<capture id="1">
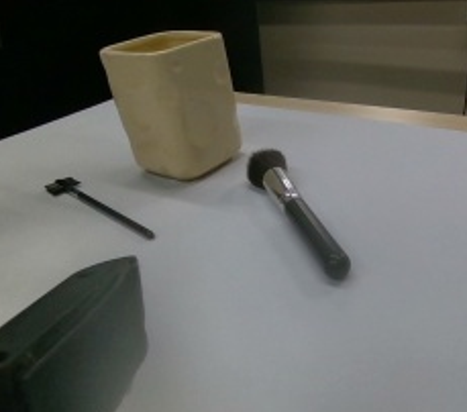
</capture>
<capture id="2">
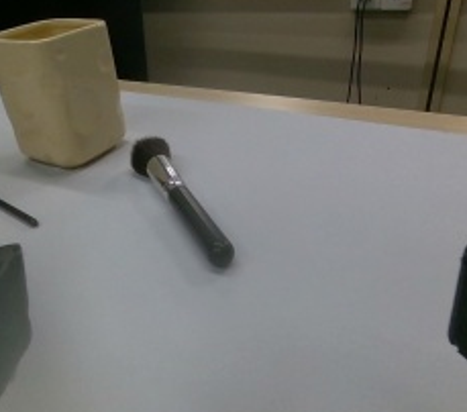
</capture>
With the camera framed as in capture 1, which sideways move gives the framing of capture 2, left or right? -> right
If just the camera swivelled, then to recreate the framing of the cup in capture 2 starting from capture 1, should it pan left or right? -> right
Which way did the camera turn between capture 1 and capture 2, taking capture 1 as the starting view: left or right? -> right
